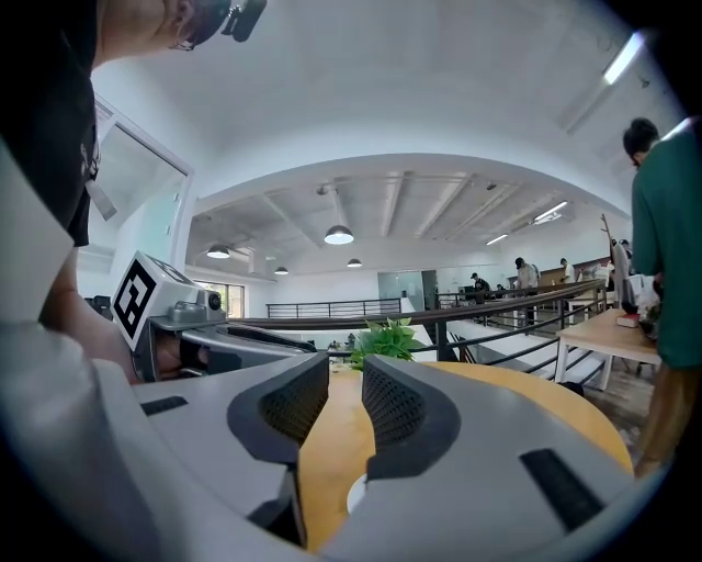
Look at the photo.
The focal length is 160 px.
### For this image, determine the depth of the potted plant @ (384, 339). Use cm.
Approx. 51.9 centimeters.

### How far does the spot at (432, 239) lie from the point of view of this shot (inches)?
Approx. 228.9 inches.

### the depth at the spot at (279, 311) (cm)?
Approx. 639.8 centimeters.

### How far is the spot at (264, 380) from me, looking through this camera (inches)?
Approx. 2.3 inches.

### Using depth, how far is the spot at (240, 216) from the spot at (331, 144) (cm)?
Approx. 390.1 centimeters.

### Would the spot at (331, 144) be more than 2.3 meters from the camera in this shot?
No.

